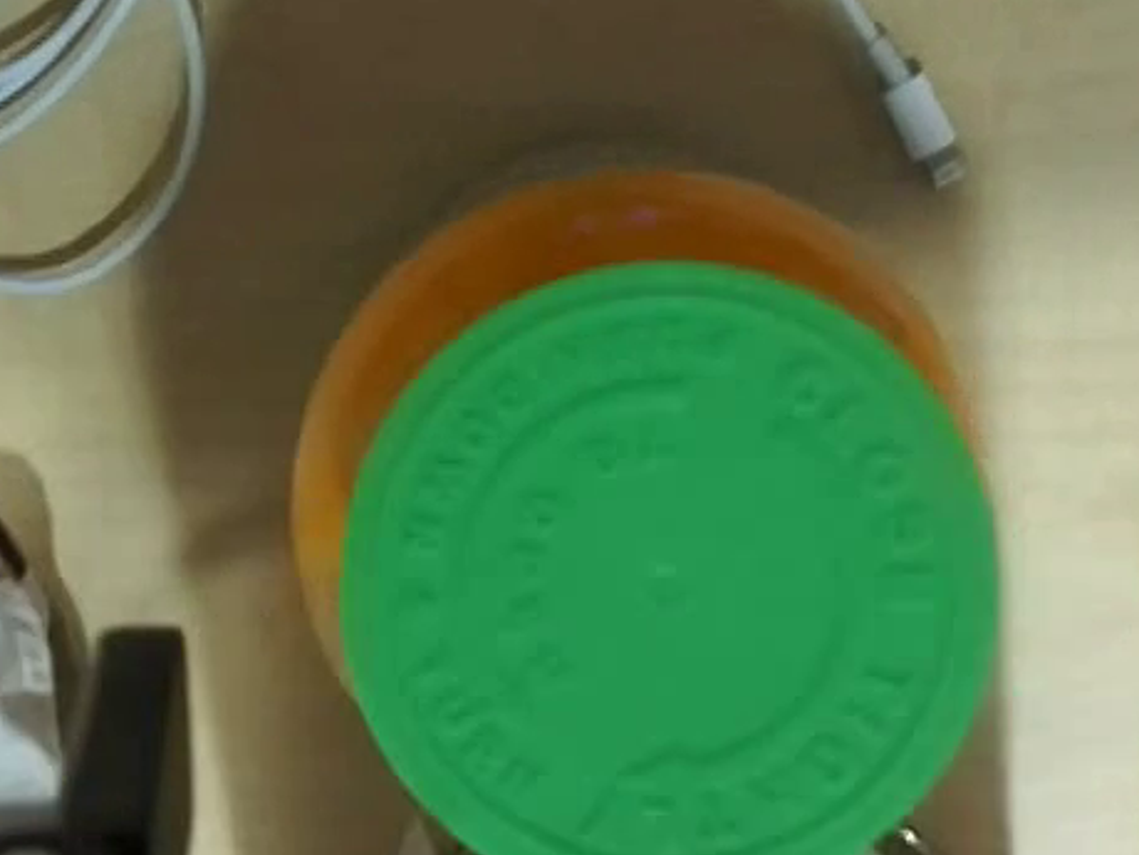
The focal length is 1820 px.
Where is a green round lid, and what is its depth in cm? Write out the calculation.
Location: (674, 539)
Endpoints: (340, 587), (996, 587)
Size in pixels = 996 - 340 = 656 px
Physical size ≈ 7.2 cm
Depth = focal length × physical size / size in pixels = 1820 × 7.2 / 656 = 20.0 cm
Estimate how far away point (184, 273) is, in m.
0.380
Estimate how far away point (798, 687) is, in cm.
20.4
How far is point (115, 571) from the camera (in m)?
0.398
